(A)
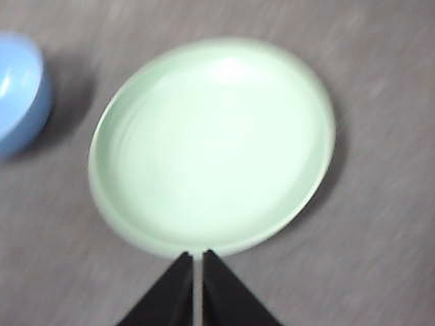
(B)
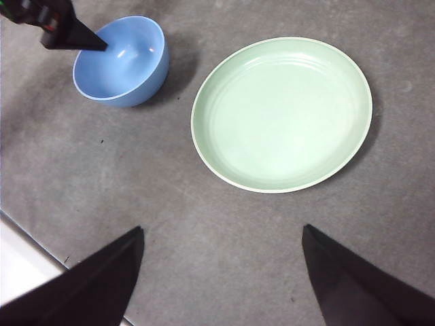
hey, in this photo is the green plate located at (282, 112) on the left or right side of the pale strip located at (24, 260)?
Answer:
Right.
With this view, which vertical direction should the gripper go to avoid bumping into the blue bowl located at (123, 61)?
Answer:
Down.
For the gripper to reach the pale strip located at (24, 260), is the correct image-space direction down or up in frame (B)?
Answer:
Down.
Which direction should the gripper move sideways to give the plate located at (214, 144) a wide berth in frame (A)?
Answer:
Left.
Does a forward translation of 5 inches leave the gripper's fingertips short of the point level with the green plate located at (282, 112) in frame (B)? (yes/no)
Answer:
Yes.
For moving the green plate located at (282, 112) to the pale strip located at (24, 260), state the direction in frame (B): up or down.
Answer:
Down.
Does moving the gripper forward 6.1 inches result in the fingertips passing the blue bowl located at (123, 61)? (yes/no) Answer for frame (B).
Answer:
No.
